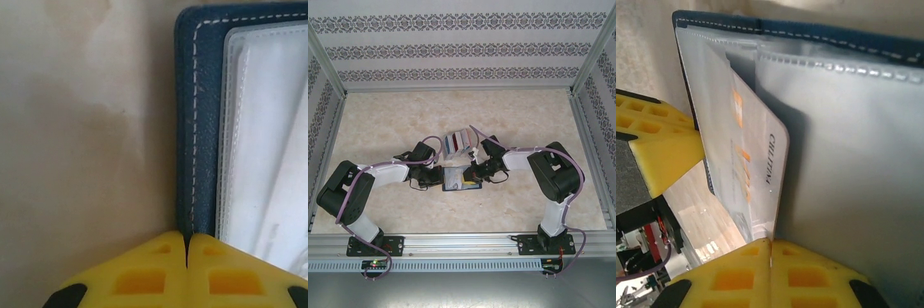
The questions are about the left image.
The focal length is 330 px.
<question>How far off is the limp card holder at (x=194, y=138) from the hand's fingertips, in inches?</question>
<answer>Around 1.4 inches.</answer>
